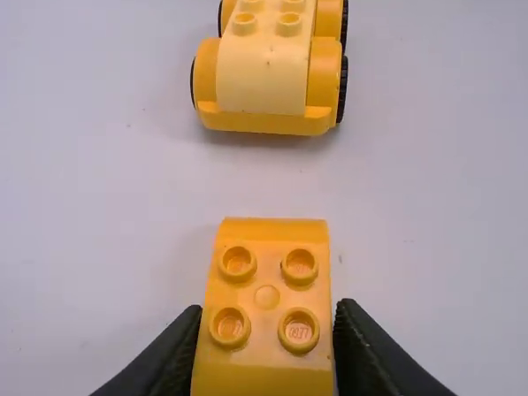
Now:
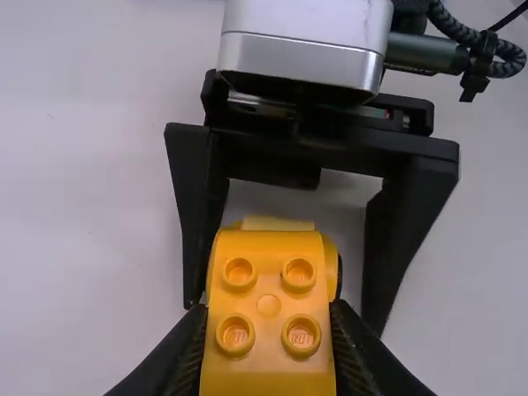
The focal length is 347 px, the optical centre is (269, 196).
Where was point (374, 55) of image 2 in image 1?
moved
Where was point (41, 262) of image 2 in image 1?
[79, 49]
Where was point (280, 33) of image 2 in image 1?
out of view
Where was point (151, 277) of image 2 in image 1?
[175, 53]
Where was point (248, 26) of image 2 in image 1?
moved
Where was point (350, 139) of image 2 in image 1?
moved
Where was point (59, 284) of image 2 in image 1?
[95, 60]
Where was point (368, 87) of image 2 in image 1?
moved
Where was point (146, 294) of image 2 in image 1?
[171, 63]
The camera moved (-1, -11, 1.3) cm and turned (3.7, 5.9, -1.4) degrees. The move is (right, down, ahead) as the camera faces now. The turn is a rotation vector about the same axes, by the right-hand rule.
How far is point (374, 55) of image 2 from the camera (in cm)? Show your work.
In image 1: it moved, so can't triangulate
Depth by eye: about 8.7 cm
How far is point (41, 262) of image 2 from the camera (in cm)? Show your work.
In image 1: (79, 49)
Lens distortion: small
Without the rotation = (79, 49) rotated by (-3.7, -5.9, 1.4) degrees = (39, 61)
Parallax in y = 61 - 262 = -201 px
Pixels from centre = 61 - 196 = -135 px
Depth = (focal length * move down - pixels from centre * move ahead) / parallax = (347 * (-11) - (-135) * 1.3) / (-201) = (-3817 - (-175.5)) / (-201) = -3641.5 / (-201) = 18.1 cm
